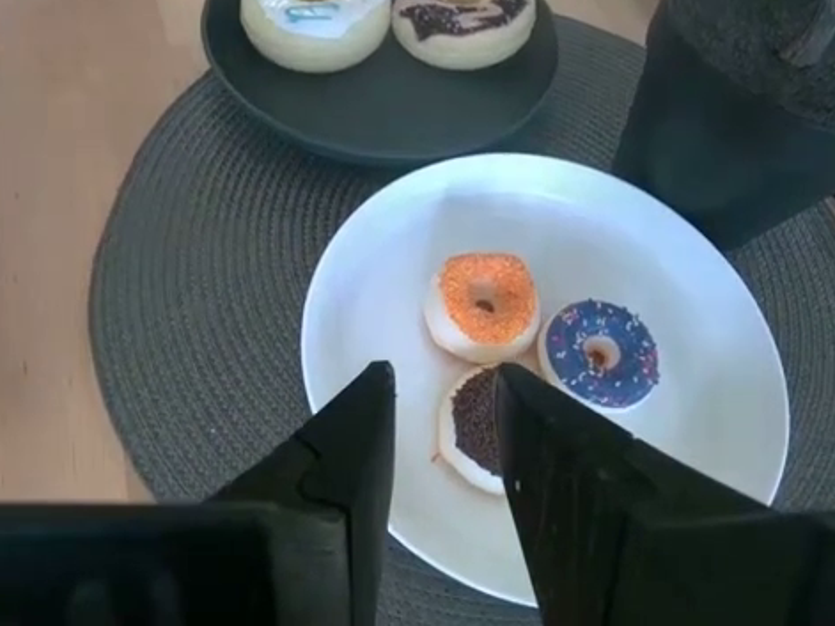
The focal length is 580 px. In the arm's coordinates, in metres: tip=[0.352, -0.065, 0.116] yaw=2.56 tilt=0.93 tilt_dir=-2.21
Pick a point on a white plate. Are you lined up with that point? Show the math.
White plate: at (708, 451)
Where the gripper would land if it went straight down: (397, 523)
Gap right in the image ≈ 0.128 m
Gap up in the image ≈ 0.031 m
Image right, in the arm's axes = (cos(yaw), sin(yaw)) = (cos(2.56), sin(2.56)) = (-0.836, 0.549)
Image up, in the arm's axes = (-sin(yaw), cos(yaw)) = (-0.549, -0.836)
Move = gap right × image right + gap up × image up = 0.128 × (-0.836, 0.549) + 0.031 × (-0.549, -0.836) = (-0.124, 0.044) m
New position = tip + move = (0.352, -0.065) + (-0.124, 0.044) = (0.228, -0.021) m
Length of the move = √((-0.124)² + 0.044²) = 0.132 m
Lined up (within 0.02 m)? 0.132 ≥ 0.02, so no
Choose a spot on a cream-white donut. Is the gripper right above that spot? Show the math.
Cream-white donut: at (314, 20)
Where the gripper would land if it went straight down: (397, 523)
Gap right in the image ≈ -0.044 m
Gap up in the image ≈ 0.238 m
Image right, in the arm's axes = (cos(yaw), sin(yaw)) = (cos(2.56), sin(2.56)) = (-0.836, 0.549)
Image up, in the arm's axes = (-sin(yaw), cos(yaw)) = (-0.549, -0.836)
Move = gap right × image right + gap up × image up = -0.044 × (-0.836, 0.549) + 0.238 × (-0.549, -0.836) = (-0.094, -0.223) m
New position = tip + move = (0.352, -0.065) + (-0.094, -0.223) = (0.258, -0.288) m
Length of the move = √((-0.094)² + (-0.223)²) = 0.242 m
Lined up (within 0.02 m)? 0.242 ≥ 0.02, so no
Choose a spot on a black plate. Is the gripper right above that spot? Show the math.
Black plate: at (380, 110)
Where the gripper would land if it went straight down: (397, 523)
Gap right in the image ≈ -0.008 m
Gap up in the image ≈ 0.214 m
Image right, in the arm's axes = (cos(yaw), sin(yaw)) = (cos(2.56), sin(2.56)) = (-0.836, 0.549)
Image up, in the arm's axes = (-sin(yaw), cos(yaw)) = (-0.549, -0.836)
Move = gap right × image right + gap up × image up = -0.008 × (-0.836, 0.549) + 0.214 × (-0.549, -0.836) = (-0.111, -0.183) m
New position = tip + move = (0.352, -0.065) + (-0.111, -0.183) = (0.241, -0.248) m
Length of the move = √((-0.111)² + (-0.183)²) = 0.214 m
Lined up (within 0.02 m)? 0.214 ≥ 0.02, so no
